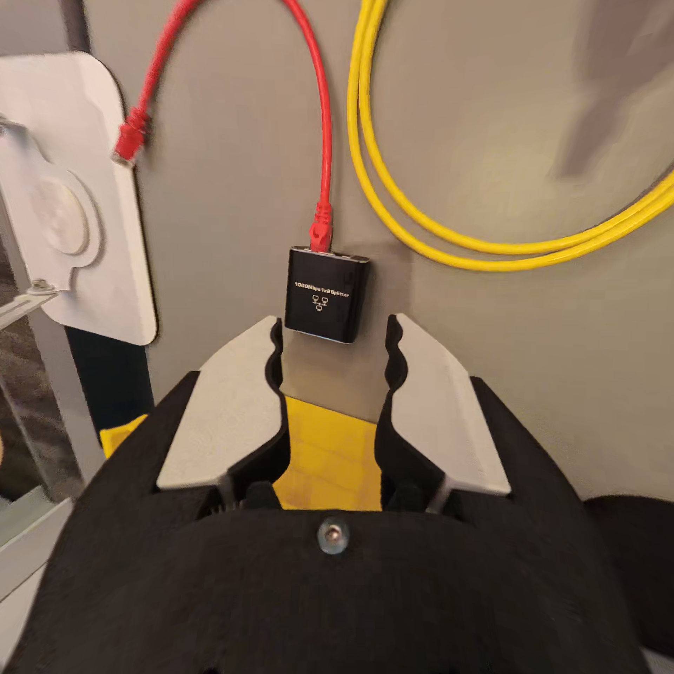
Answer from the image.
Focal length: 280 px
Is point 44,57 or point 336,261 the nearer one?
point 336,261
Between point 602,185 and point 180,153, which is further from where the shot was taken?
point 180,153
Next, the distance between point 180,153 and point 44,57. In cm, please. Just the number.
12.5
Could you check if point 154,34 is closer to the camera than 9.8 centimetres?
No.
